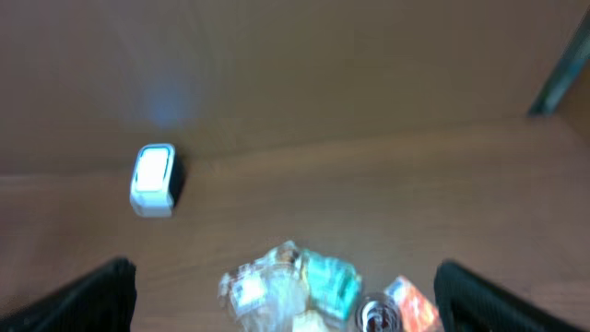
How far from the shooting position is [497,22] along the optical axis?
20.55 inches

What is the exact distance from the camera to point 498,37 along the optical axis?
1.783ft

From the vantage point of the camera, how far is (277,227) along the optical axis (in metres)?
0.609

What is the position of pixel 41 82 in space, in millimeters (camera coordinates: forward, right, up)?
(602, -510, 167)

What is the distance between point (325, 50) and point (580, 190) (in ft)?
1.768

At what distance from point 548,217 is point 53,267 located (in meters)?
0.983

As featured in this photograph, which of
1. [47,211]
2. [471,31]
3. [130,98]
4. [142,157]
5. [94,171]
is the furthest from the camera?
[94,171]

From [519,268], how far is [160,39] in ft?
2.365

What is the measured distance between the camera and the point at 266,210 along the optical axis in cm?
64.1

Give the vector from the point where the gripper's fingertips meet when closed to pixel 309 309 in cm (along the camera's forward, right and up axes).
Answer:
(35.1, 2.6, -18.1)

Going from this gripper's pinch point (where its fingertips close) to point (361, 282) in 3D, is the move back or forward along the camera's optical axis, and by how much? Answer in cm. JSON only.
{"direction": "forward", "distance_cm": 41.1}

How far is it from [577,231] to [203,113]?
0.737 metres

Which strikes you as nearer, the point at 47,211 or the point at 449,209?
the point at 449,209

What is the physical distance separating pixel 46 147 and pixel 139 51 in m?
0.438

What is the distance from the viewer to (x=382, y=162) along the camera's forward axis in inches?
26.40

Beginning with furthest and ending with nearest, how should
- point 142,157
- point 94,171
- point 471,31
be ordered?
point 94,171, point 142,157, point 471,31

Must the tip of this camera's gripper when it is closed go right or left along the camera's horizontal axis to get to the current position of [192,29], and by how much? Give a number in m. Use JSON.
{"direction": "left", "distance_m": 0.174}

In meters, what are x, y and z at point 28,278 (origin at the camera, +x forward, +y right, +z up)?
(0.631, -0.562, -0.241)

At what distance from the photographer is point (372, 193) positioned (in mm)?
624

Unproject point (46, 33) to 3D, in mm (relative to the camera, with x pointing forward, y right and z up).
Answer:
(519, -431, 230)

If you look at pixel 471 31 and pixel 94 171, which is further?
pixel 94 171

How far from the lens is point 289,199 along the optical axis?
0.649 m

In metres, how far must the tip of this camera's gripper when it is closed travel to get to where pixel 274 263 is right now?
0.436

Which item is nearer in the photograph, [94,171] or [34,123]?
[34,123]

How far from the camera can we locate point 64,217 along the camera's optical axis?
727mm

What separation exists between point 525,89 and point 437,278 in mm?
734

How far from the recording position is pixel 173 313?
53.1 cm
